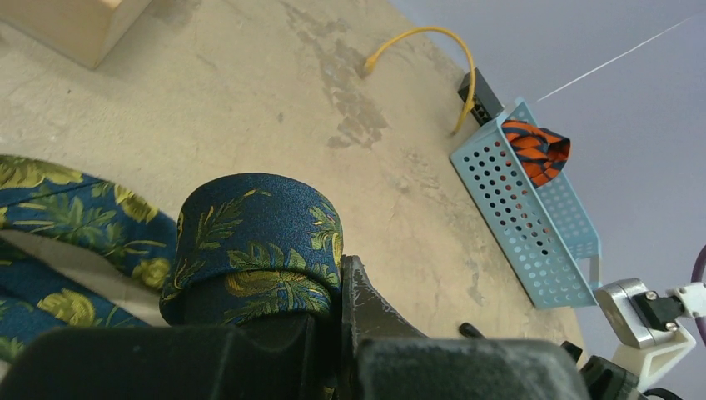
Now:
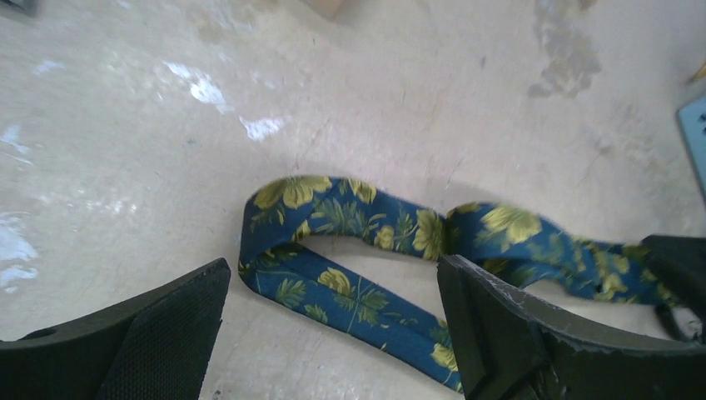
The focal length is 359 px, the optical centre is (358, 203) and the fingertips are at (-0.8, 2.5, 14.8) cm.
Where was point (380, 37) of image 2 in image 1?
[162, 91]
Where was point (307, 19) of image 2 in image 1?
[58, 67]
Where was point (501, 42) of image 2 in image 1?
[296, 101]
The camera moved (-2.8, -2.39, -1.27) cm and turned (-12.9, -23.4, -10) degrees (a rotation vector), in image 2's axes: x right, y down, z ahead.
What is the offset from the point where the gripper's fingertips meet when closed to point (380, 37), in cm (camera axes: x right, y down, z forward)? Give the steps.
Same point in image 1: (162, 91)
Lens distortion: small
With the camera's turn undone = (162, 91) rotated by (12.9, 23.4, 10) degrees = (342, -7)
Parallax in y = -7 - 37 = -44 px
Pixels from centre = -7 - 203 = -210 px
Depth = (focal length · move down - pixels from centre · move ahead) / parallax = (359 · (-2.39) - (-210) · (-1.27)) / (-44) = (-858.01 - 266.7) / (-44) = -1124.71 / (-44) = 25.6 cm
Right of the camera = (x - centre x) · depth / focal length = (380 - 358) · 25.6 / 359 = 1.6 cm
Down from the camera = (y - centre y) · depth / focal length = (37 - 203) · 25.6 / 359 = -11.8 cm
Offset = (right, down, depth) - fingertips = (1.6, -11.8, 25.6) - (-0.8, 2.5, 14.8) = (2.4, -14.3, 10.8) cm
Between the fingers? no
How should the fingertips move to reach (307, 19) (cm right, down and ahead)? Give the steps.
Same point in image 1: (58, 67)
Lens distortion: small
With the camera's turn undone = (58, 67) rotated by (12.9, 23.4, 10) degrees = (262, -31)
Parallax in y = -31 - 19 = -50 px
Pixels from centre = -31 - 203 = -234 px
Depth = (focal length · move down - pixels from centre · move ahead) / parallax = (359 · (-2.39) - (-234) · (-1.27)) / (-50) = (-858.01 - 297.18) / (-50) = -1155.19 / (-50) = 23.1 cm
Right of the camera = (x - centre x) · depth / focal length = (307 - 358) · 23.1 / 359 = -3.3 cm
Down from the camera = (y - centre y) · depth / focal length = (19 - 203) · 23.1 / 359 = -11.8 cm
Offset = (right, down, depth) - fingertips = (-3.3, -11.8, 23.1) - (-0.8, 2.5, 14.8) = (-2.5, -14.3, 8.3) cm
Between the fingers? no
